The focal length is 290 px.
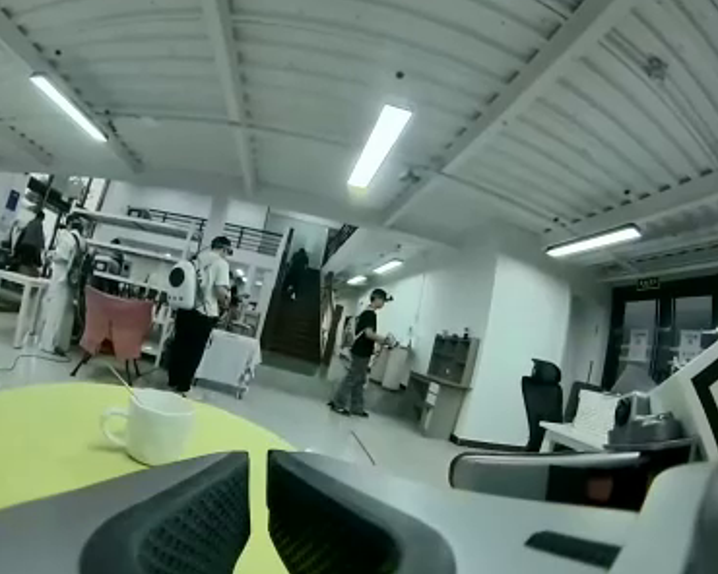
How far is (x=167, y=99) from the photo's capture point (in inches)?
95.39

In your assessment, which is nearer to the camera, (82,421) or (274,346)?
(82,421)

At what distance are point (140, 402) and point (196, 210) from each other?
506.2 cm

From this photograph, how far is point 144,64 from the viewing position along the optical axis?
1891 millimetres

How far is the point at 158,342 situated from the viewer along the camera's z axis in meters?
3.286

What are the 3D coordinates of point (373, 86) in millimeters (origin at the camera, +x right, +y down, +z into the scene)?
(216, -1690, 2347)

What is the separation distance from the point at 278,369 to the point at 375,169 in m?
3.216

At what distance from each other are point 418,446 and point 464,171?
3.112 m

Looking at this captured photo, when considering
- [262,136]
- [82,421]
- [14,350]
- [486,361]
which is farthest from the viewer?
[486,361]

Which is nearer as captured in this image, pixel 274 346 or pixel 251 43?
pixel 251 43

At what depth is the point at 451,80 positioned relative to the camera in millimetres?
2178

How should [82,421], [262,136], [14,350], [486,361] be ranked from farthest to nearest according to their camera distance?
1. [486,361]
2. [262,136]
3. [14,350]
4. [82,421]

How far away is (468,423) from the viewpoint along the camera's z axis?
3.820 meters

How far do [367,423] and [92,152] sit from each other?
5.723 metres

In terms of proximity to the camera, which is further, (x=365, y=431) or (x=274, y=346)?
(x=274, y=346)

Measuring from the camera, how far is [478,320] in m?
4.235

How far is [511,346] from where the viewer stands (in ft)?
13.513

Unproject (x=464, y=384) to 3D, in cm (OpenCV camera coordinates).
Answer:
(145.8, 126.9, 396.9)

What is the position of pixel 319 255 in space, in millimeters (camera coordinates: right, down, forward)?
(-676, -567, 5173)

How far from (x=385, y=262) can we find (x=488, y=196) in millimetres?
2216

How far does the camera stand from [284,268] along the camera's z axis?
4.680 meters

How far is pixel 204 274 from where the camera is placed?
2.367 metres

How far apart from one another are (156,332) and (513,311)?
4966 millimetres
